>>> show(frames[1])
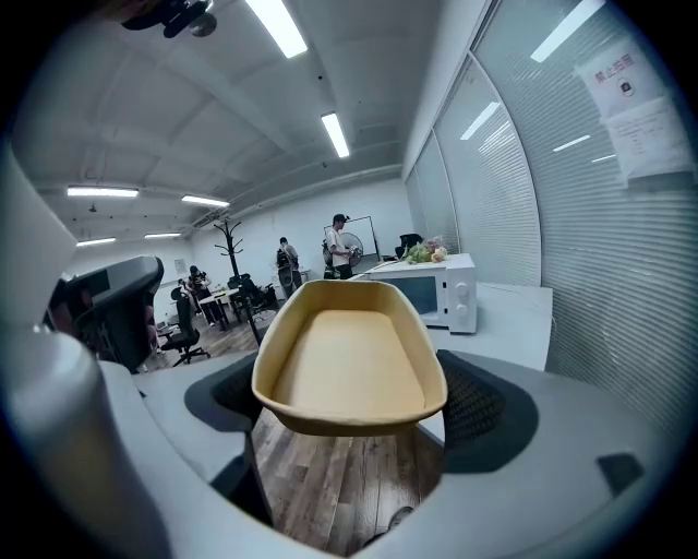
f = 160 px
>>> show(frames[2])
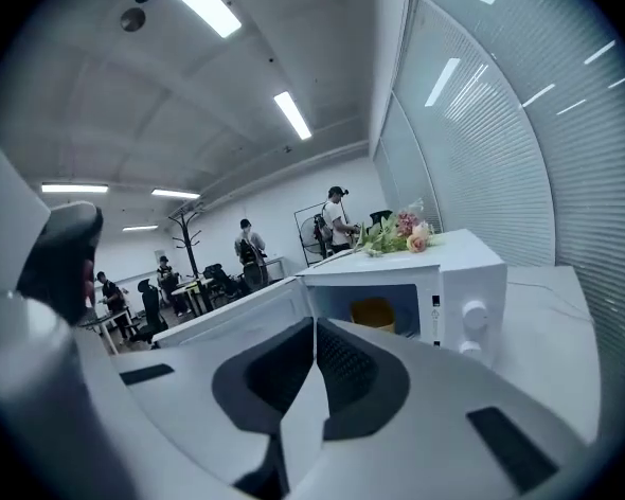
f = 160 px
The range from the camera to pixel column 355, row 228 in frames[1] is 4.53m.
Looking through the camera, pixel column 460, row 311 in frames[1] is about 0.56m away.
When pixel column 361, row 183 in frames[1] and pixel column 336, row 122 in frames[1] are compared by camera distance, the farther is pixel column 361, row 183 in frames[1].
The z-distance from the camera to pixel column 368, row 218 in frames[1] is 4.40m.
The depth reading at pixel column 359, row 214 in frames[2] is 4.09m.
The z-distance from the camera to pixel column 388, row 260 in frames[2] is 0.37m.
